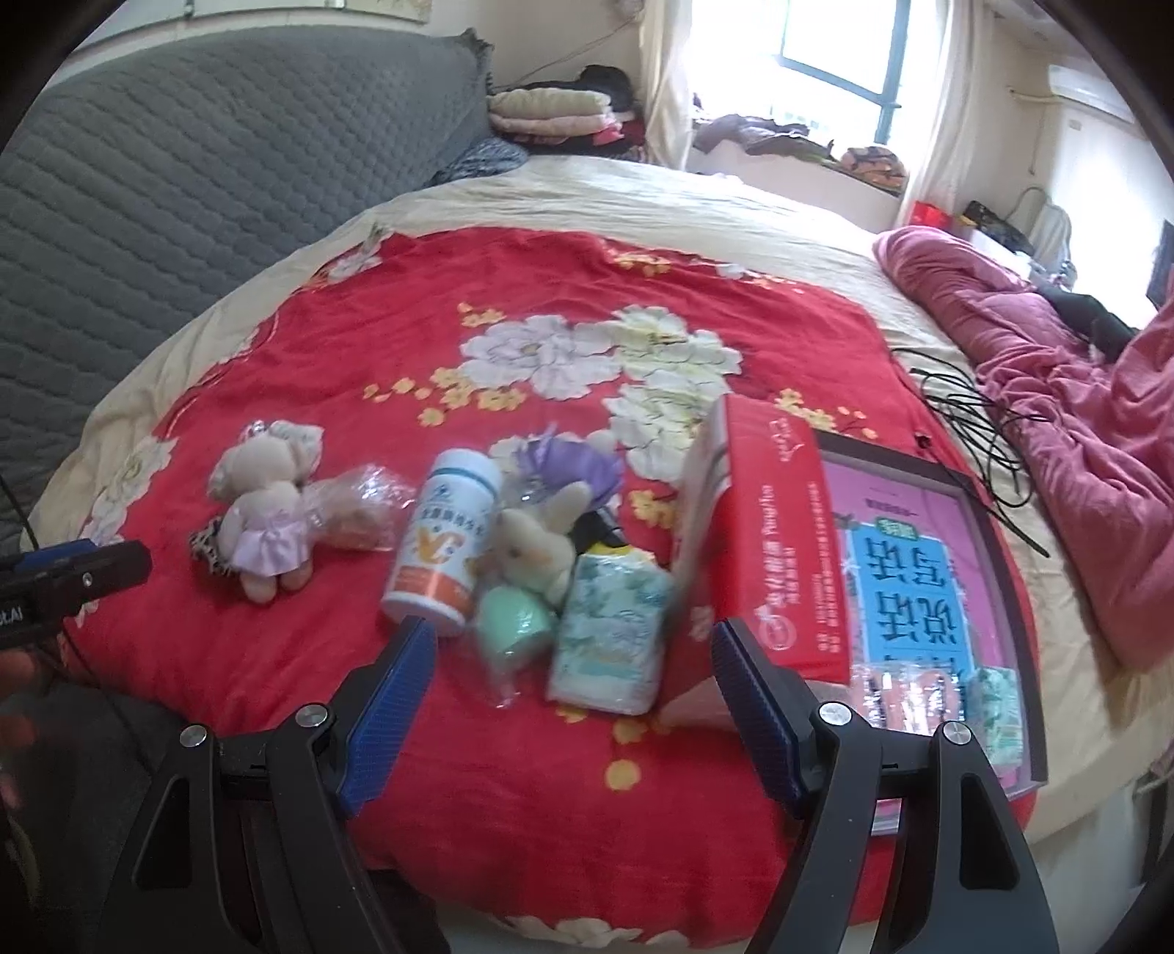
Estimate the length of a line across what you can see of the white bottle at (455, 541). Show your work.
True size ≈ 4.7 cm
Endpoints: (406, 526), (484, 551)
Size in pixels = √((484 − 406)² + (551 − 526)²) = 82 px
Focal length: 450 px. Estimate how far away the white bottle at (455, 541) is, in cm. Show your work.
Distance = focal length × true size ÷ size in pixels = 450 × 4.7 ÷ 82 = 25.8 cm
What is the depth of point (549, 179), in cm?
105.0
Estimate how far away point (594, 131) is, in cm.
136.9
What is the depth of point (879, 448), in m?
0.336
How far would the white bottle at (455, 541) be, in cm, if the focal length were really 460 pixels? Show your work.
Distance = focal length × true size ÷ size in pixels = 460 × 4.7 ÷ 82 = 26.4 cm
